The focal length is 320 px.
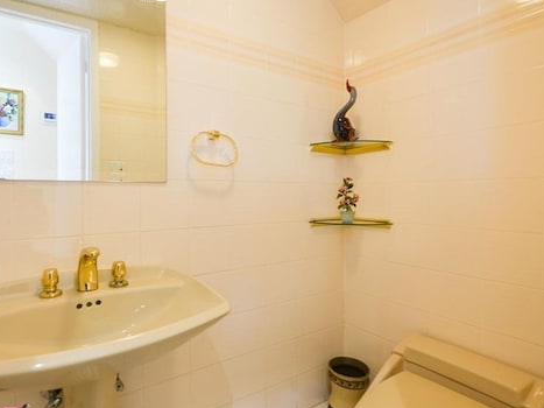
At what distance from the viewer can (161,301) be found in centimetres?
99

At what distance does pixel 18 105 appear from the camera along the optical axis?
85 centimetres

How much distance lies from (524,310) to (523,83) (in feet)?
2.65

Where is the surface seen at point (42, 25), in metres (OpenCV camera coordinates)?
(-0.73, -0.57, 0.90)

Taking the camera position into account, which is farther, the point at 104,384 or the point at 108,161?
the point at 108,161

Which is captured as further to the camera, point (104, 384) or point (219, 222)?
point (219, 222)

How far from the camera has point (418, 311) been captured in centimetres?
153

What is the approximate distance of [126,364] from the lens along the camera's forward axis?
686 millimetres

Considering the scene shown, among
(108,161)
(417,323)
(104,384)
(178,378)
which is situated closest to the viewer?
(104,384)

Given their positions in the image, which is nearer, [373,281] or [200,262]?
[200,262]

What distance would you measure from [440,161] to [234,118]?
0.89m

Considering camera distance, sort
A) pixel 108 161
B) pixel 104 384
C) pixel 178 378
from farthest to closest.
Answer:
1. pixel 178 378
2. pixel 108 161
3. pixel 104 384

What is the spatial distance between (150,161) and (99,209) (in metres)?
0.24

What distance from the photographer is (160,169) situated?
1.13 meters

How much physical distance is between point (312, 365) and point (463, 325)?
27.8 inches

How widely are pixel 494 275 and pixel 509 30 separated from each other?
35.7 inches

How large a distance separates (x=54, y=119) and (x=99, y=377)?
0.76 metres

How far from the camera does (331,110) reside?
5.61 ft

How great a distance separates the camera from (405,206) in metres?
1.55

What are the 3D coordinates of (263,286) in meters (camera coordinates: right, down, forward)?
(-0.05, 0.37, 1.45)

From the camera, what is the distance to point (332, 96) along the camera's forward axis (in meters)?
1.71

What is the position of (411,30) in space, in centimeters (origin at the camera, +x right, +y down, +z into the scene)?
(63, -80, 151)

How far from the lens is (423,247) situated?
1497 millimetres
